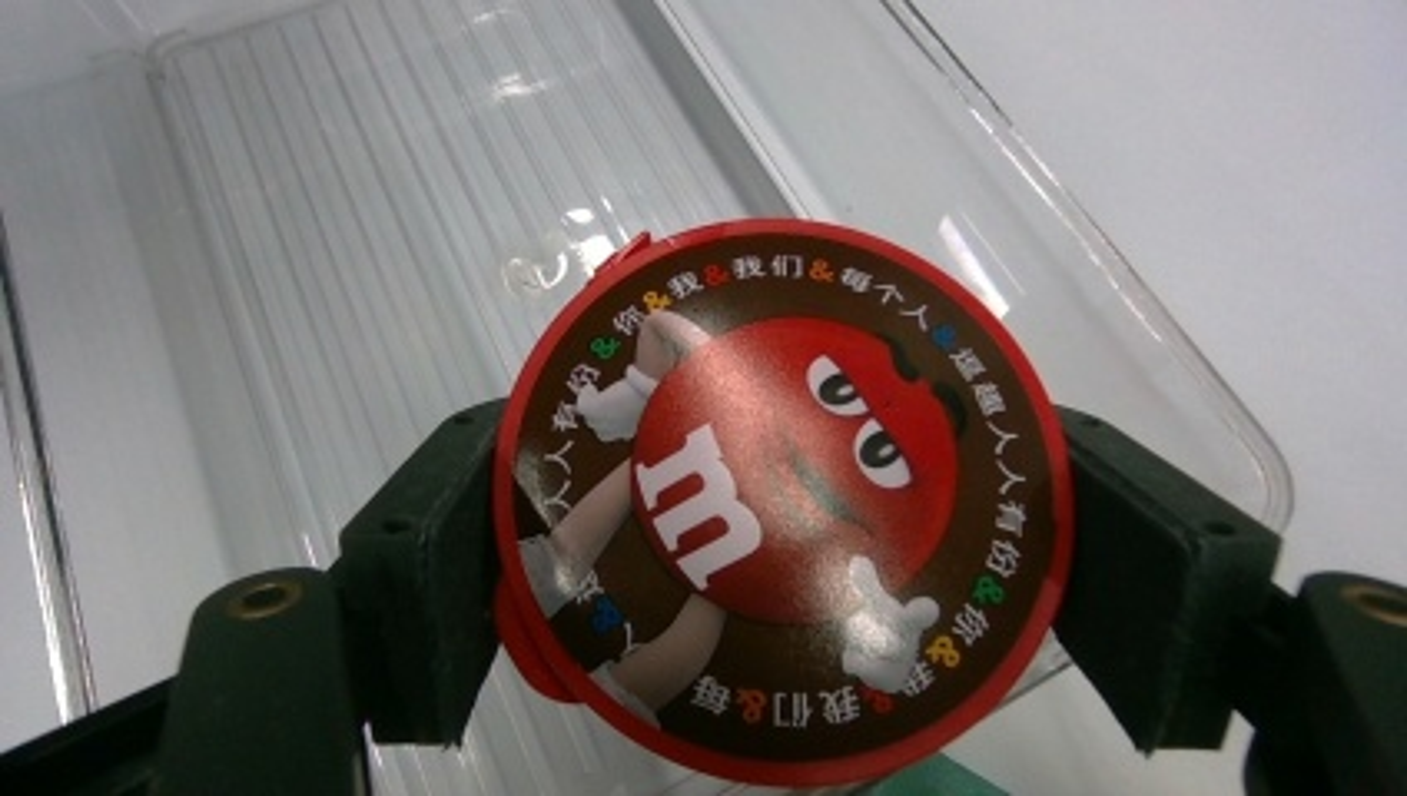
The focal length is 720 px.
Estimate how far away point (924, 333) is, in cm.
7.6
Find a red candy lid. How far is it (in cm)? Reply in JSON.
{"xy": [784, 519], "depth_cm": 7.3}
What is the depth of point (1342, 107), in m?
0.23
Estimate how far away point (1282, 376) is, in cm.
19.1
